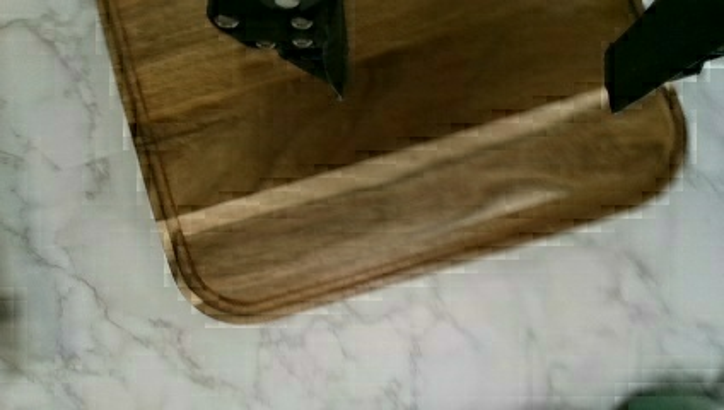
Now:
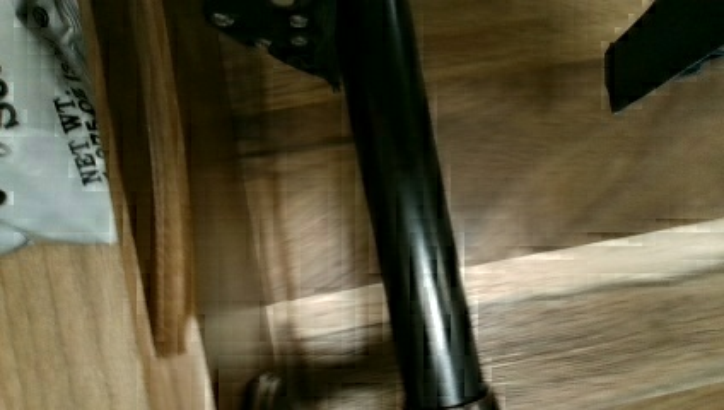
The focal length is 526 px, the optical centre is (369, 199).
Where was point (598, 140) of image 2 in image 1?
[334, 115]
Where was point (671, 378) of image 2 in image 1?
[387, 238]
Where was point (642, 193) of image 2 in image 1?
[361, 141]
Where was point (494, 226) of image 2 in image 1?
[281, 167]
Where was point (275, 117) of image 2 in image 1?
[159, 123]
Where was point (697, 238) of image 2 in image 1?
[394, 161]
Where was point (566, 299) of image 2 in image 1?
[323, 201]
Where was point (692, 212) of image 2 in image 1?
[390, 147]
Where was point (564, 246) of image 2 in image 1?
[320, 173]
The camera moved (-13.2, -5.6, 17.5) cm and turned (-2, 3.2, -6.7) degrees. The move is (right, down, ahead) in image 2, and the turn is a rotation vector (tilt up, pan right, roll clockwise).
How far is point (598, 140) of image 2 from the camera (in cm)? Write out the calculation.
Match in image 1: (334, 115)
Lens distortion: small
With the camera's turn undone = (334, 115) rotated by (2, -3.2, 6.7) degrees = (315, 90)
Disparity in x = 315 - 598 = -283 px
Pixels from centre = 315 - 369 = -54 px
Depth = (focal length * move right - pixels from centre * move ahead) / disparity = (526 * (-13.2) - (-54) * 17.5) / (-283) = (-6943.2 - (-945)) / (-283) = -5998.2 / (-283) = 21.2 cm
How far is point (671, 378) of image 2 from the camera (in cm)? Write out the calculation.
Match in image 1: (387, 238)
Lens distortion: small
With the camera's turn undone = (387, 238) rotated by (2, -3.2, 6.7) degrees = (354, 220)
Disparity in x = 354 - 671 = -317 px
Pixels from centre = 354 - 369 = -15 px
Depth = (focal length * move right - pixels from centre * move ahead) / disparity = (526 * (-13.2) - (-15) * 17.5) / (-317) = (-6943.2 - (-262.5)) / (-317) = -6680.7 / (-317) = 21.1 cm
